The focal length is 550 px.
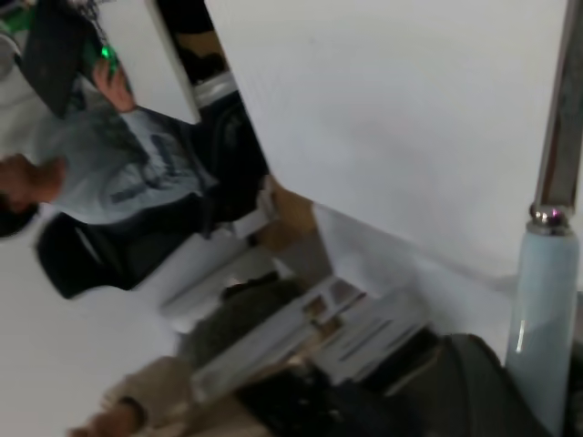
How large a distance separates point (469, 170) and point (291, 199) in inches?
78.01

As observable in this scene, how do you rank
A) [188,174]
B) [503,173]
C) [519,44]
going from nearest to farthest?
[519,44]
[503,173]
[188,174]

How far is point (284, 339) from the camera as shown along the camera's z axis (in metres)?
1.444

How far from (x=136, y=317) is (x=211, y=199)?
3.936ft

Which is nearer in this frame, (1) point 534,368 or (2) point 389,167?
(1) point 534,368

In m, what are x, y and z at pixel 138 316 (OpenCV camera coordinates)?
(-0.739, 0.466, 2.776)

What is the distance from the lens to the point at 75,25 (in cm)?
137.8

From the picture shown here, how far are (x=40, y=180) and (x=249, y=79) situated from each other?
113.4 cm

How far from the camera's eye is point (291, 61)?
0.589m

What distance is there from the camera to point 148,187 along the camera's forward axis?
169.8cm

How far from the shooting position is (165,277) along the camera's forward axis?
2.794m

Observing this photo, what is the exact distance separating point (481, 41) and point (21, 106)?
7.366ft

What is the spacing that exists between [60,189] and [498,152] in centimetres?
147.9

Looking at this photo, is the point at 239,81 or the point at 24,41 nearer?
the point at 239,81

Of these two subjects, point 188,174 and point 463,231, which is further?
point 188,174

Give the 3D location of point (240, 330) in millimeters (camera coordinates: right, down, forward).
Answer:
(-151, 348, 1789)

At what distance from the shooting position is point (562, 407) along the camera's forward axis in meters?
0.113

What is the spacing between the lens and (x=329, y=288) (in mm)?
1419

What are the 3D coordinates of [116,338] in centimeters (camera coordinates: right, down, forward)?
(-84.0, 56.7, 274.4)

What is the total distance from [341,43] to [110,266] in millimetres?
1909

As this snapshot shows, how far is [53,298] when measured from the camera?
8.365 ft

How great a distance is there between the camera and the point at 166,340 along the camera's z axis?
2.882 metres

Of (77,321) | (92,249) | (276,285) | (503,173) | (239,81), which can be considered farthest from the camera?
(77,321)
